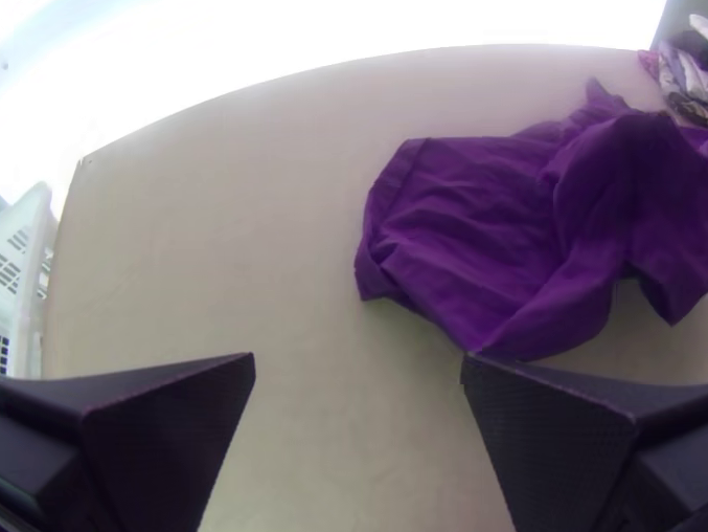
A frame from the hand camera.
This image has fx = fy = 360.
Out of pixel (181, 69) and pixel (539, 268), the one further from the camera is pixel (181, 69).
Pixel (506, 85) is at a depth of 41 centimetres.
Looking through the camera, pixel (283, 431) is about 23 centimetres away.
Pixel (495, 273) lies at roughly 23 centimetres from the camera.
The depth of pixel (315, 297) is 28 centimetres.
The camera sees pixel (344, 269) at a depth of 29 centimetres.
